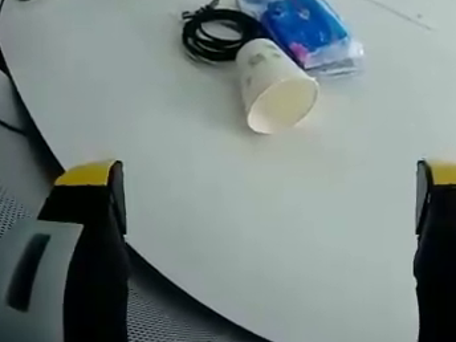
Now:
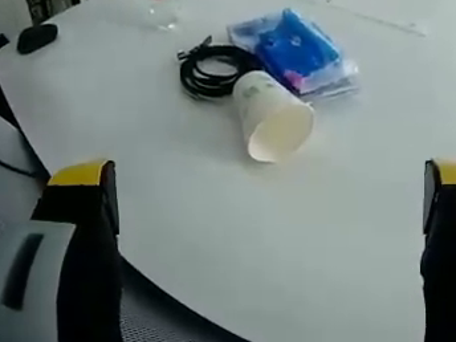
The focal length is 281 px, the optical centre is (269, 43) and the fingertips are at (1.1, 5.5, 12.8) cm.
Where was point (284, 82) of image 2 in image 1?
[290, 54]
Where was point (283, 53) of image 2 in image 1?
[289, 25]
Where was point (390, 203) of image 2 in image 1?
[382, 192]
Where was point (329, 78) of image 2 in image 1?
[333, 57]
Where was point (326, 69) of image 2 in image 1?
[332, 47]
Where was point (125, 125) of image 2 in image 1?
[121, 81]
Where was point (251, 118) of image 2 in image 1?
[254, 87]
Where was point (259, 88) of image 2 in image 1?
[265, 56]
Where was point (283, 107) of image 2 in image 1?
[288, 78]
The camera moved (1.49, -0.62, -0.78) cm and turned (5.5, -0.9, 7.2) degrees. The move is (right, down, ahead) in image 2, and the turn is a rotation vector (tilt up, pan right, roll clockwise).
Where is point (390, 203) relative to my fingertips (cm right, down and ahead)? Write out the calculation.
Match in image 1: (382, 192)
Lens distortion: significant, but it mostly cancels in the depth
Without the rotation = (382, 192) rotated by (-5.5, 0.9, -7.2) degrees = (414, 213)
Parallax in x = 414 - 390 = 24 px
Pixels from centre = 414 - 269 = 145 px
Depth = (focal length × move right - pixels from centre × move ahead) / parallax = (281 × 1.49 - 145 × (-0.78)) / 24 = (418.69 - (-113.1)) / 24 = 531.79 / 24 = 22.2 cm
Right of the camera ≈ 11.8 cm
Down from the camera ≈ 15.6 cm
From the fingertips = (right, down, depth) - fingertips = (11.8, 15.6, 22.2) - (1.1, 5.5, 12.8) = (10.7, 10.1, 9.4) cm
Between the fingers? no
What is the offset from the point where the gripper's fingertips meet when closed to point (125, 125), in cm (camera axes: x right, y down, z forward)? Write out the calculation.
Match in image 1: (121, 81)
Lens distortion: too large to triangulate
Depth ≈ 29.5 cm
Right of the camera ≈ -17.3 cm
Down from the camera ≈ 9.8 cm
From the fingertips = (right, down, depth) - fingertips = (-17.3, 9.8, 29.5) - (1.1, 5.5, 12.8) = (-18.4, 4.3, 16.7) cm
Between the fingers? no
